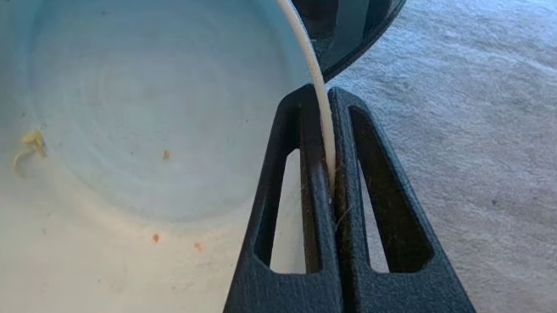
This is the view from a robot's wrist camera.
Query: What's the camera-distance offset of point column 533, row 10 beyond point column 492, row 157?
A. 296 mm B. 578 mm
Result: A. 296 mm
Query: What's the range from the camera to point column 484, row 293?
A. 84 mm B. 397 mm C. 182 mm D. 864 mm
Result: D. 864 mm
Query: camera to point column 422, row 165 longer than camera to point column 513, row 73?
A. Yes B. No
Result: B. No
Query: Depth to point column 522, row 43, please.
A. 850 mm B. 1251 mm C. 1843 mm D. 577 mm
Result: B. 1251 mm
